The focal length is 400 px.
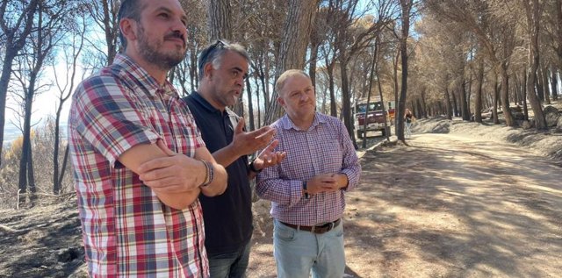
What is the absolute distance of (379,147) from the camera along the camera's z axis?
16.3 m

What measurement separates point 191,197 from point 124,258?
0.28 metres

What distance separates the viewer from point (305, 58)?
525 centimetres

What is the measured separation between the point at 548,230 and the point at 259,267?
12.4 feet

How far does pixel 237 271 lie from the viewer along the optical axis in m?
2.25

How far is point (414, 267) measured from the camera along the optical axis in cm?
426

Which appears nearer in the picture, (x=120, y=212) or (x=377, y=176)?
(x=120, y=212)

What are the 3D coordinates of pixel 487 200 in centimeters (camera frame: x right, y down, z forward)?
(356, 106, 690)

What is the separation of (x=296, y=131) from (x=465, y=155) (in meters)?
11.9

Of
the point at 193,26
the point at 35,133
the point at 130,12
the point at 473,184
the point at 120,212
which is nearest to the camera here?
the point at 120,212

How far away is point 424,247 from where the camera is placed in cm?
481

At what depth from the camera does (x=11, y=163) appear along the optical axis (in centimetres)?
4234

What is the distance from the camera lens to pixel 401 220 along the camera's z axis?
6039 millimetres

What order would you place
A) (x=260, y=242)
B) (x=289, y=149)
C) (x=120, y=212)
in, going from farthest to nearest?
(x=260, y=242) > (x=289, y=149) > (x=120, y=212)

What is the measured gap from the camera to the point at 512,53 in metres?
19.5

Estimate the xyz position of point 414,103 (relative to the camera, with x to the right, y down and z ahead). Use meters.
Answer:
(16.58, -4.49, 49.94)

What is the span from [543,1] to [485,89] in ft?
101

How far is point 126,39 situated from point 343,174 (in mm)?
1543

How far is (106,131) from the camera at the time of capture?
1225 mm

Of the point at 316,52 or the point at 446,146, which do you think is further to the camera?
the point at 446,146

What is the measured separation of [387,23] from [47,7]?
10302 mm

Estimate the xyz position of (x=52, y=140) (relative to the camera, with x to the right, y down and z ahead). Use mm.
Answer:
(-24673, 189, 43219)

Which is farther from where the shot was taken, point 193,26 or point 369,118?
point 369,118
